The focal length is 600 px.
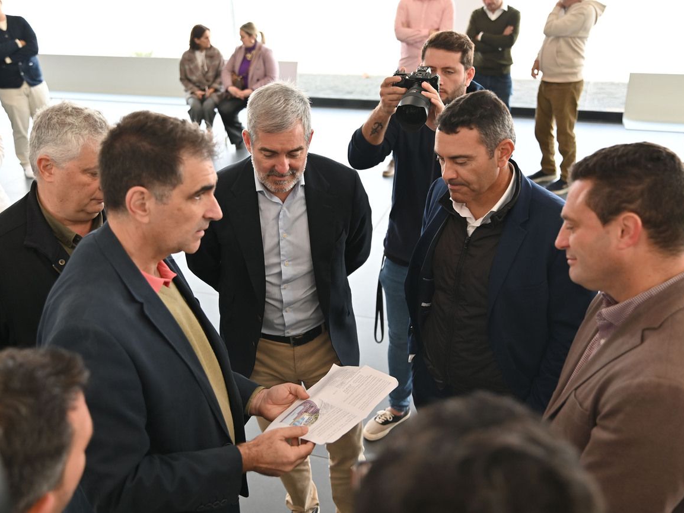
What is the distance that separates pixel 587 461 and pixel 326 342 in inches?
53.2

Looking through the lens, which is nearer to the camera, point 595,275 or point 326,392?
point 595,275

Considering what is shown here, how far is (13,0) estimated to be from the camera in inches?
414

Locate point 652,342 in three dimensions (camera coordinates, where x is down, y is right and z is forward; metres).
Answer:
(0.18, 0.65, 1.28)

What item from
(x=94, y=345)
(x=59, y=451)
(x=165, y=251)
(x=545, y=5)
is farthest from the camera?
(x=545, y=5)

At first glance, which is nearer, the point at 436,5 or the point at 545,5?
the point at 436,5

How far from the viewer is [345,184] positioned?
2441mm

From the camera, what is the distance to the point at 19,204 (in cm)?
195

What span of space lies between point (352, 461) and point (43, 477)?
1876mm

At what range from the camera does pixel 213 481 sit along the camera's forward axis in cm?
149

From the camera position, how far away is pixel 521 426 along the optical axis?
2.12ft

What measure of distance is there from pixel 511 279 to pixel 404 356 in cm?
120

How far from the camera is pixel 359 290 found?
4.51m

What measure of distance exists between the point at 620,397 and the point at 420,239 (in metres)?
1.15

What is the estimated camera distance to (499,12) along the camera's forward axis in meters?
6.43

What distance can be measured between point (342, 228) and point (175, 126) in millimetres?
1029

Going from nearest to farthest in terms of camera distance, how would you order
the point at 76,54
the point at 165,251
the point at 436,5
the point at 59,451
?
the point at 59,451
the point at 165,251
the point at 436,5
the point at 76,54

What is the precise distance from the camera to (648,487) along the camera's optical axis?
4.00 feet

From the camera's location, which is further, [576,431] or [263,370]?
[263,370]

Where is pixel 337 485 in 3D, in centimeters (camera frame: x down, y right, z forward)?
(97, -2, 256)

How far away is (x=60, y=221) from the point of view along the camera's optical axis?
1.97 meters

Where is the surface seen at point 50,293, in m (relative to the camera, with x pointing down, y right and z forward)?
(0.09, -0.72, 1.47)

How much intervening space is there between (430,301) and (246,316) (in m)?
0.72
